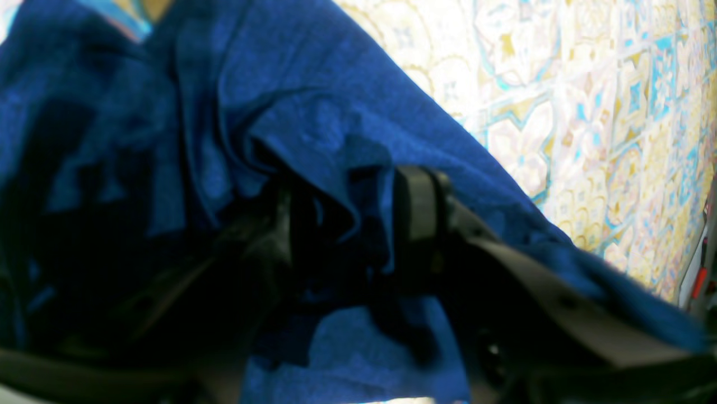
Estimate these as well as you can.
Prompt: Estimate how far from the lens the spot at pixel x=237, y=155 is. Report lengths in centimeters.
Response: 9.5

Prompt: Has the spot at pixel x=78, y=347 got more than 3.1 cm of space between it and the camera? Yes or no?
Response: yes

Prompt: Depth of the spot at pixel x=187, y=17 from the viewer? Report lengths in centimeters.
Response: 8.5

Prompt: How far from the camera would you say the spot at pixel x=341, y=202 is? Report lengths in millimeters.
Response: 110

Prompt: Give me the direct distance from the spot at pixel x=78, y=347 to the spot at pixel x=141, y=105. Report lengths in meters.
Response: 0.061

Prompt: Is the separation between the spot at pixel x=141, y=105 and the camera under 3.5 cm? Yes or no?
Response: no

